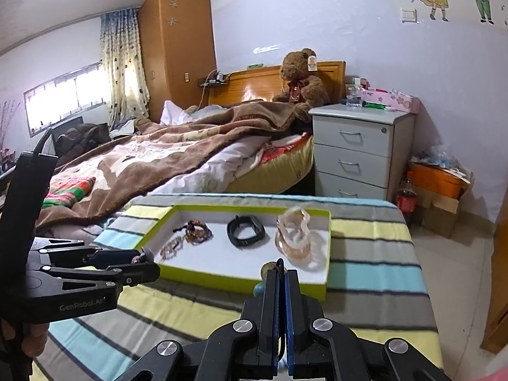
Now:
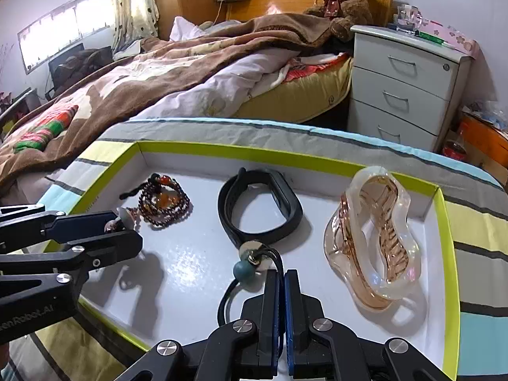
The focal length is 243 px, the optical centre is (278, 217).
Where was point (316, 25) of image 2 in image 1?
[283, 110]
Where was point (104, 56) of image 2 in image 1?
[101, 132]
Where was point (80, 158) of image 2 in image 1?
[125, 215]
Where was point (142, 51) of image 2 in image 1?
[136, 131]
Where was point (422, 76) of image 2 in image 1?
[366, 142]
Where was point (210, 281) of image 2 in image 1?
[225, 260]
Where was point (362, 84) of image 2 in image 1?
[321, 157]
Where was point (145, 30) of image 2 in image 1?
[137, 111]
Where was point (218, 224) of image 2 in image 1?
[227, 240]
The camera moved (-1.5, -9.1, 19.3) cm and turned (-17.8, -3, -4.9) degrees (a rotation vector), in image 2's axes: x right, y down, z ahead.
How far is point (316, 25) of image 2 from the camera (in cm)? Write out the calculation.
In image 1: (283, 110)
Lens distortion: too large to triangulate
Estimated depth ≈ 79.0 cm
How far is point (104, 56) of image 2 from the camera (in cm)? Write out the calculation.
In image 1: (101, 132)
Lens distortion: too large to triangulate
Estimated depth ≈ 146.6 cm
